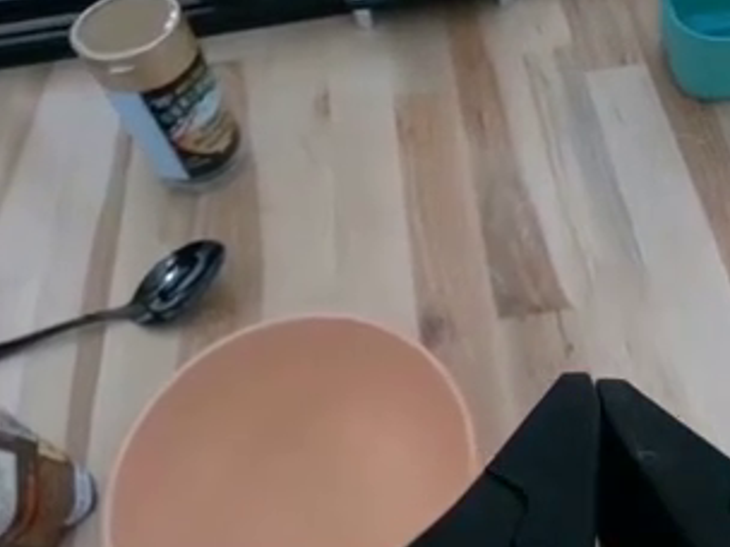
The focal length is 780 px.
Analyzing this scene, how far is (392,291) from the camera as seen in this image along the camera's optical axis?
45.1 centimetres

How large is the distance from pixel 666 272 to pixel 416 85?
22.4 centimetres

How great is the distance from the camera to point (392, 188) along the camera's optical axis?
495mm

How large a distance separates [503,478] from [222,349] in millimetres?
302

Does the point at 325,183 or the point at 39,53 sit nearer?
the point at 325,183

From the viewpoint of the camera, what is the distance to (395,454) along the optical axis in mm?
373

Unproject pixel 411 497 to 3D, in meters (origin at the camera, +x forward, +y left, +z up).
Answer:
(0.362, -0.022, -0.104)

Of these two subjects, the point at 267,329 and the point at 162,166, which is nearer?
the point at 267,329

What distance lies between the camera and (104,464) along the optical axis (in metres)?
0.430

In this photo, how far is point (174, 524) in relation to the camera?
1.162 ft

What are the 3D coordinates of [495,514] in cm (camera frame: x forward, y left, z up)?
(6.5, -1.1, -2.0)

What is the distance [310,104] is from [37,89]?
0.206 metres

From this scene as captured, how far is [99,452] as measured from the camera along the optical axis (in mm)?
436

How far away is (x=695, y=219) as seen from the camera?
17.03 inches

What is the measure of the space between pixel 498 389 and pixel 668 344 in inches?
3.71

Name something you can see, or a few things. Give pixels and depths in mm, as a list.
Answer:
- paper cup [159,82]: 454 mm
- bowl [294,440]: 390 mm
- dark spoon [116,310]: 481 mm

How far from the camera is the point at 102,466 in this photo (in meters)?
0.430

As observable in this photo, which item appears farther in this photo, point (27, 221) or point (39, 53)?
point (39, 53)
